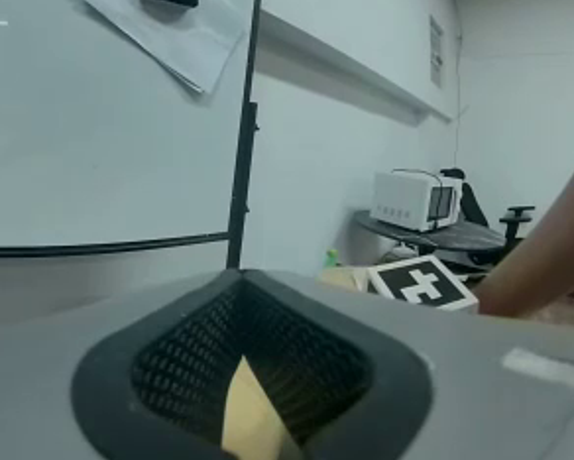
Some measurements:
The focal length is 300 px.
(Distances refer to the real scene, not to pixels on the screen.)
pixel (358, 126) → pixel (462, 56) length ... 2.04 meters
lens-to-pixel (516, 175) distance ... 2.51 meters
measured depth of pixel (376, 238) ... 2.14 meters
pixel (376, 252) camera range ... 2.21 meters
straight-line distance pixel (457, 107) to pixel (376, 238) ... 1.79 meters
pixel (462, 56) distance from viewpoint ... 2.53 meters
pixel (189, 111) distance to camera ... 0.54 meters
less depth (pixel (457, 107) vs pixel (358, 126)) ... pixel (358, 126)
